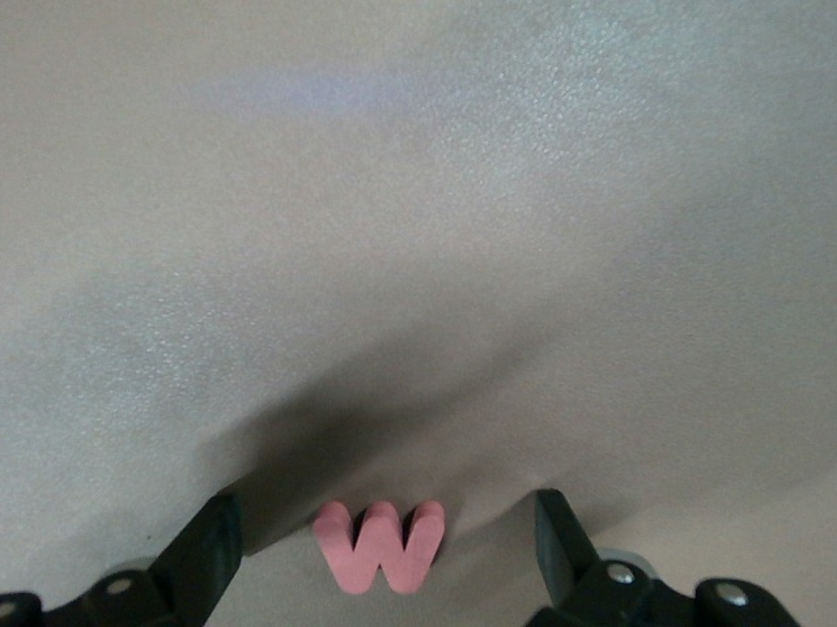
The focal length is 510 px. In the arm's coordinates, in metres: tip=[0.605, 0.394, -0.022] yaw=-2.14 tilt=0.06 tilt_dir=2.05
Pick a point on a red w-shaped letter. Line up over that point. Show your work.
Red w-shaped letter: pixel (379, 547)
Spot straight below the gripper: (387, 499)
Gap right in the image ≈ 0.000 m
Gap up in the image ≈ 0.000 m
Image right, in the arm's axes = (cos(yaw), sin(yaw)) = (cos(-2.14), sin(-2.14)) = (-0.539, -0.842)
Image up, in the arm's axes = (-sin(yaw), cos(yaw)) = (0.842, -0.539)
Move = gap right * image right + gap up * image up = 0.000 * (-0.539, -0.842) + 0.000 * (0.842, -0.539) = (0.000, 0.000) m
Goal = tip + move = (0.605, 0.394) + (0.000, 0.000) = (0.605, 0.394) m
Length of the move = sqrt(0.000^2 + 0.000^2) = 0.000 m
Lined up before the move (within 0.02 m)? 0.000 < 0.02, so yes
